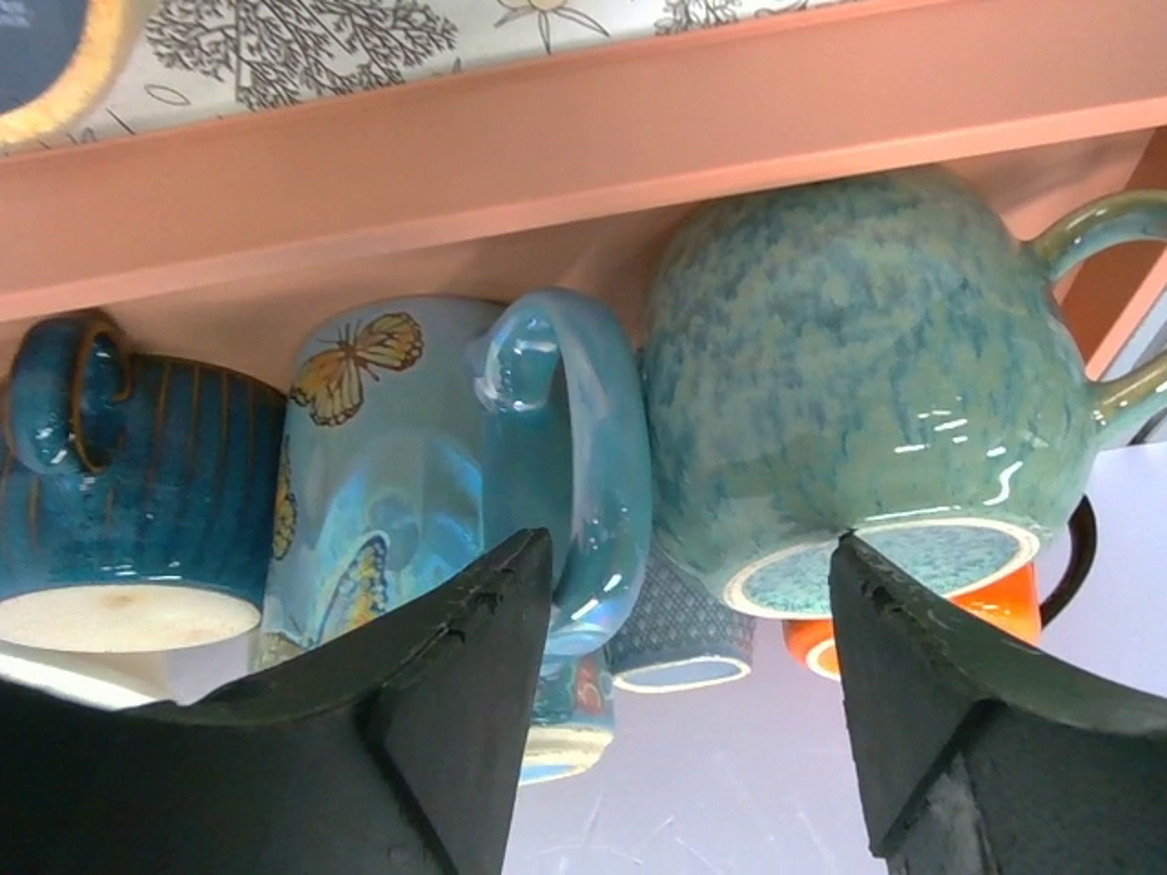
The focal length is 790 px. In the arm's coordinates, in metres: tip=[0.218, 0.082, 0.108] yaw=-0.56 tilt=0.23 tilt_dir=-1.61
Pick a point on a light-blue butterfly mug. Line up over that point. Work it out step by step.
Light-blue butterfly mug: pixel (467, 427)
Where the gripper would land: (674, 422)
Offset right in the image ≈ -0.047 m
Offset up in the image ≈ -0.018 m
Image right, in the arm's axes = (cos(yaw), sin(yaw)) = (cos(-0.56), sin(-0.56)) = (0.847, -0.531)
Image up, in the arm's axes = (-sin(yaw), cos(yaw)) = (0.531, 0.847)
Move = offset right × image right + offset up × image up = -0.047 × (0.847, -0.531) + (-0.018) × (0.531, 0.847) = (-0.049, 0.010) m
Goal = tip + move = (0.218, 0.082) + (-0.049, 0.010) = (0.169, 0.092) m
Length of the move = √((-0.049)² + 0.010²) = 0.050 m
Lined up to begin with (within 0.02 m)? 0.050 ≥ 0.02, so no
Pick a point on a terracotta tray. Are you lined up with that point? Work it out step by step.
Terracotta tray: pixel (484, 183)
Where the gripper would land: (674, 422)
Offset right in the image ≈ -0.033 m
Offset up in the image ≈ 0.028 m
Image right, in the arm's axes = (cos(yaw), sin(yaw)) = (cos(-0.56), sin(-0.56)) = (0.847, -0.531)
Image up, in the arm's axes = (-sin(yaw), cos(yaw)) = (0.531, 0.847)
Move = offset right × image right + offset up × image up = -0.033 × (0.847, -0.531) + 0.028 × (0.531, 0.847) = (-0.013, 0.041) m
Goal = tip + move = (0.218, 0.082) + (-0.013, 0.041) = (0.205, 0.123) m
Length of the move = √((-0.013)² + 0.041²) = 0.043 m
Lined up (within 0.02 m)? 0.043 ≥ 0.02, so no
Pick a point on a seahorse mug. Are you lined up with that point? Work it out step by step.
Seahorse mug: pixel (876, 405)
Where the gripper would land: (674, 422)
Offset right in the image ≈ 0.037 m
Offset up in the image ≈ 0.016 m
Image right, in the arm's axes = (cos(yaw), sin(yaw)) = (cos(-0.56), sin(-0.56)) = (0.847, -0.531)
Image up, in the arm's axes = (-sin(yaw), cos(yaw)) = (0.531, 0.847)
Move = offset right × image right + offset up × image up = 0.037 × (0.847, -0.531) + 0.016 × (0.531, 0.847) = (0.040, -0.006) m
Goal = tip + move = (0.218, 0.082) + (0.040, -0.006) = (0.258, 0.076) m
Length of the move = √(0.040² + (-0.006)²) = 0.040 m
Lined up (within 0.02 m)? 0.040 ≥ 0.02, so no
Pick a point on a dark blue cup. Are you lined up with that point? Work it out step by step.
Dark blue cup: pixel (103, 524)
Where the gripper would land: (674, 422)
Offset right in the image ≈ -0.137 m
Offset up in the image ≈ -0.033 m
Image right, in the arm's axes = (cos(yaw), sin(yaw)) = (cos(-0.56), sin(-0.56)) = (0.847, -0.531)
Image up, in the arm's axes = (-sin(yaw), cos(yaw)) = (0.531, 0.847)
Move = offset right × image right + offset up × image up = -0.137 × (0.847, -0.531) + (-0.033) × (0.531, 0.847) = (-0.134, 0.045) m
Goal = tip + move = (0.218, 0.082) + (-0.134, 0.045) = (0.084, 0.127) m
Length of the move = √((-0.134)² + 0.045²) = 0.141 m
Lined up (within 0.02 m)? 0.141 ≥ 0.02, so no
